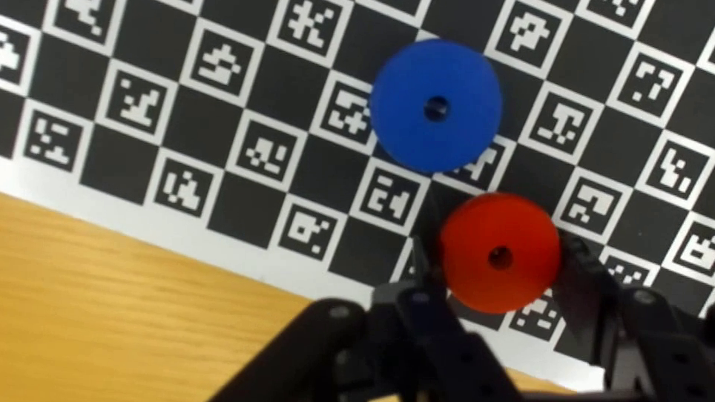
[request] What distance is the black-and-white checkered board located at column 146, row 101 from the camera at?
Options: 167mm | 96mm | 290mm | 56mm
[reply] 167mm
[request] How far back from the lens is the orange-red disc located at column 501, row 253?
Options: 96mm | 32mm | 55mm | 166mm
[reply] 166mm
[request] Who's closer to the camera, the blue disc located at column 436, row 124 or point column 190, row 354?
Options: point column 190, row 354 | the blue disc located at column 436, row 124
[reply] the blue disc located at column 436, row 124
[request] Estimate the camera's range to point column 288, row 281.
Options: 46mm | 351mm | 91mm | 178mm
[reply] 178mm
